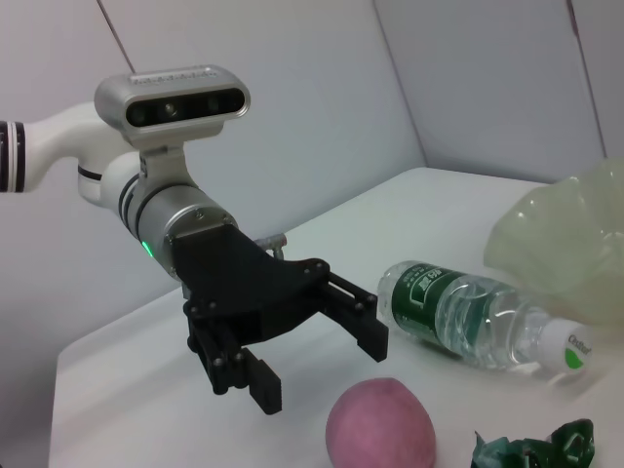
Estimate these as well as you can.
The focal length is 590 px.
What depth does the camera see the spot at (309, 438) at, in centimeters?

About 43.1 centimeters from the camera.

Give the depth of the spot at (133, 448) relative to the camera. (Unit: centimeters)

Depth: 50.9 centimeters.

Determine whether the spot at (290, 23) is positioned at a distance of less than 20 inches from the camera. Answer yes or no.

no

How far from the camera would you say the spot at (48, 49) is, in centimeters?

The depth is 72.7 centimeters.

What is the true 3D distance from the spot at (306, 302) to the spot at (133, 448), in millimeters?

It's about 268 millimeters.

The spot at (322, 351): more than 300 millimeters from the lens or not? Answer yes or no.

yes

